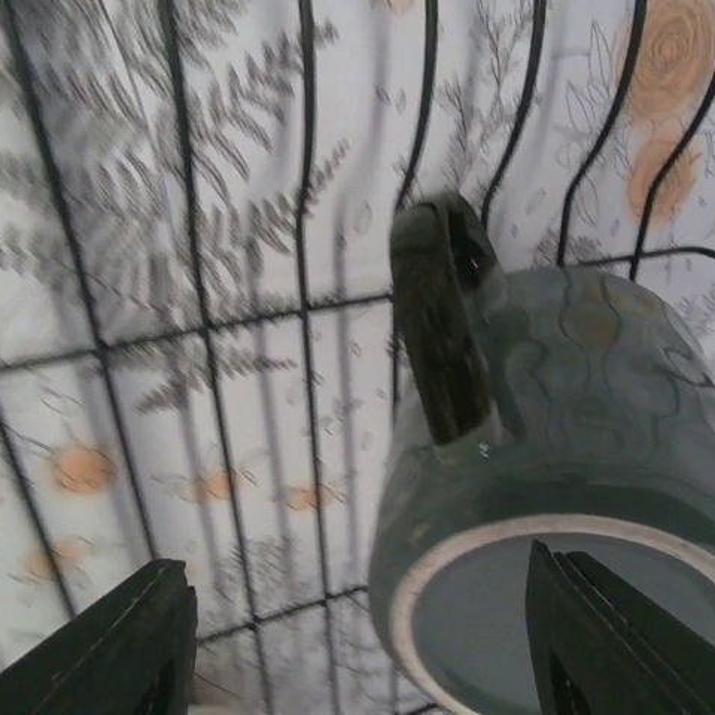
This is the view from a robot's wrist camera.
Q: Vertically in the frame, which direction is the patterned mug @ (566, 447) from the handle @ (444, 261): down or up?
A: down
Q: Does the gripper move toward the handle @ (444, 261) when it travels right? (yes/no)
A: yes
Q: Determine whether the patterned mug @ (566, 447) must move left or right to become horizontally centred in the image.
A: left
